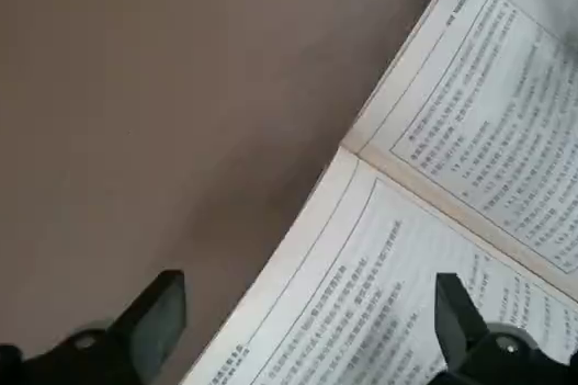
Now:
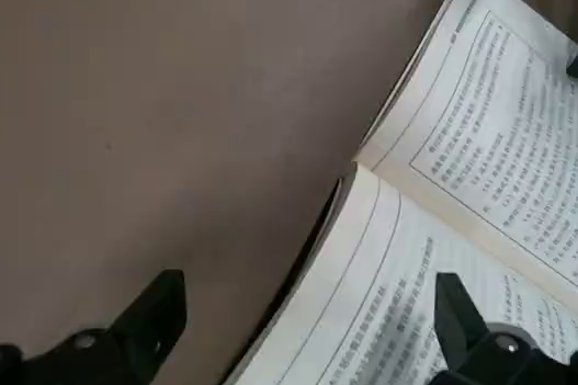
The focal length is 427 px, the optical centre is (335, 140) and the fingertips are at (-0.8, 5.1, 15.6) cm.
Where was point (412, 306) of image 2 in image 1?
[371, 284]
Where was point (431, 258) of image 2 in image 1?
[395, 241]
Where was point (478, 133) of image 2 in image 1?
[463, 121]
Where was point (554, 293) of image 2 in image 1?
[531, 272]
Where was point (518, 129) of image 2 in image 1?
[510, 115]
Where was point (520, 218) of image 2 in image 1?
[501, 204]
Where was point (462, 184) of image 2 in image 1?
[441, 171]
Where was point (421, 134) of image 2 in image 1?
[403, 122]
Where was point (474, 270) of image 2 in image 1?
[441, 251]
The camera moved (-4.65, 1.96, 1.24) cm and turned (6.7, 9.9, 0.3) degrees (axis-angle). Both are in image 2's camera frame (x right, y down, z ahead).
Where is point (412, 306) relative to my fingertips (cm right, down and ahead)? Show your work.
Match in image 1: (371, 284)
Lens distortion: small
With the camera's turn undone = (371, 284) rotated by (-6.7, -9.9, -0.3) degrees = (298, 342)
Shift in x = 298 - 412 = -114 px
Pixels from centre = 298 - 335 = -37 px
Depth = (focal length · move right - pixels from centre · move ahead) / shift = (427 · (-4.65) - (-37) · 1.24) / (-114) = (-1985.55 - (-45.88)) / (-114) = -1939.67 / (-114) = 17.0 cm
Right of the camera = (x - centre x) · depth / focal length = (412 - 335) · 17.0 / 427 = 3.1 cm
Down from the camera = (y - centre y) · depth / focal length = (306 - 140) · 17.0 / 427 = 6.6 cm
From the fingertips = (right, down, depth) - fingertips = (3.1, 6.6, 17.0) - (-0.8, 5.1, 15.6) = (3.9, 1.5, 1.4) cm
Between the fingers? maybe
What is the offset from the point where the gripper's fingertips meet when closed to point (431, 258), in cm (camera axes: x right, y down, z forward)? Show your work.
Match in image 1: (395, 241)
Lens distortion: small
With the camera's turn undone = (395, 241) rotated by (-6.7, -9.9, -0.3) degrees = (322, 294)
Shift in x = 322 - 431 = -109 px
Pixels from centre = 322 - 335 = -13 px
Depth = (focal length · move right - pixels from centre · move ahead) / shift = (427 · (-4.65) - (-13) · 1.24) / (-109) = (-1985.55 - (-16.12)) / (-109) = -1969.43 / (-109) = 18.1 cm
Right of the camera = (x - centre x) · depth / focal length = (431 - 335) · 18.1 / 427 = 4.1 cm
Down from the camera = (y - centre y) · depth / focal length = (258 - 140) · 18.1 / 427 = 5.0 cm
From the fingertips = (right, down, depth) - fingertips = (4.1, 5.0, 18.1) - (-0.8, 5.1, 15.6) = (4.9, -0.1, 2.5) cm
Between the fingers? no
